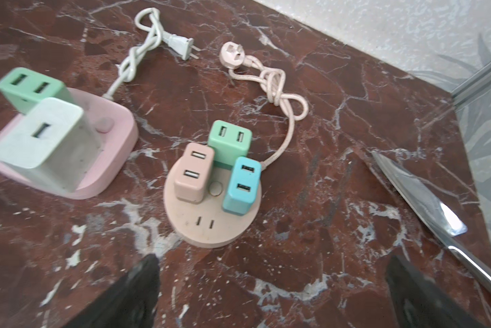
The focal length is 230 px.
Query: Scanning the photo from the right edge inward, does the white plug @ (52, 146) show up later than the green plug @ (230, 137)?
Result: yes
Query: Which half of the frame is the worse place to drop a tool that must not touch the white plug @ (52, 146), right or left?
Result: left
